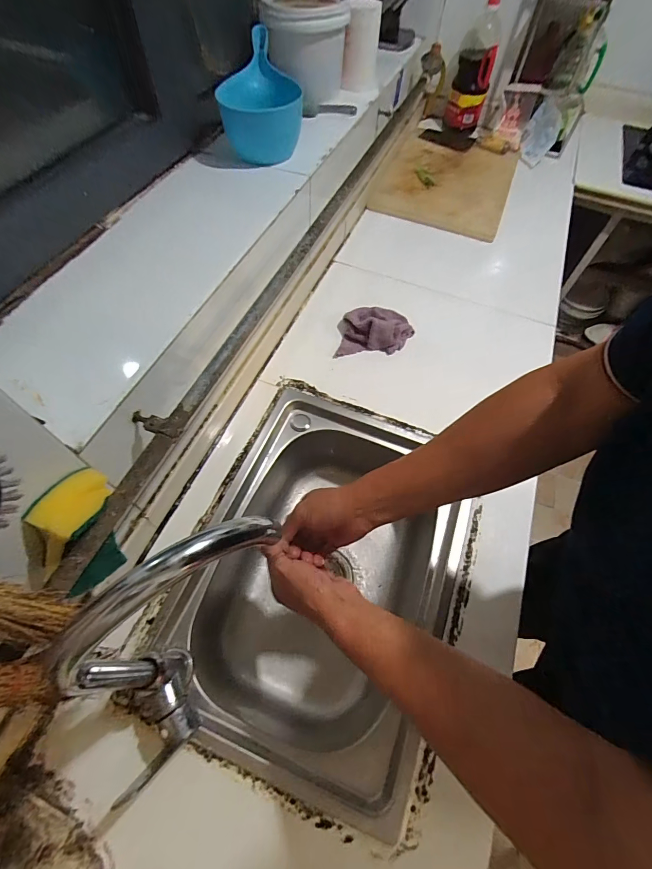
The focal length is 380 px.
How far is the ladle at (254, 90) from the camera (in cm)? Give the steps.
Endpoints: (260, 23), (261, 166)
Real span ≈ 25.1 cm
Apparent span = √((261 − 260)² + (166 − 23)²) = 143 px
Distance = focal length × real span ÷ apparent span = 380 × 25.1 ÷ 143 = 66.7 cm
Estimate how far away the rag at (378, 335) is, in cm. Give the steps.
Endpoints: (339, 334), (414, 330)
Real span ≈ 15.3 cm
Apparent span = √((414 − 339)² + (334 − 330)²) = 75 px
Distance = focal length × real span ÷ apparent span = 380 × 15.3 ÷ 75 = 77.5 cm
